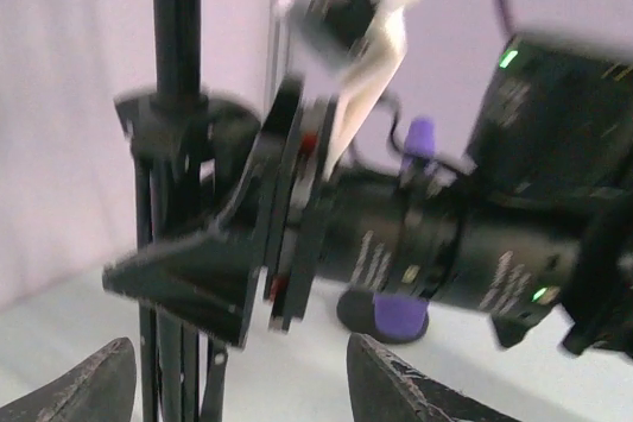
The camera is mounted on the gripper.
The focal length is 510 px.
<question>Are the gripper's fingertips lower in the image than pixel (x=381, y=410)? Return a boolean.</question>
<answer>False</answer>
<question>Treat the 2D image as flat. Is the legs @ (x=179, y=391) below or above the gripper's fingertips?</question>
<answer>Below</answer>
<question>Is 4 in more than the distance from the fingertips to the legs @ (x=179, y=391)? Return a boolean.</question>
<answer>False</answer>
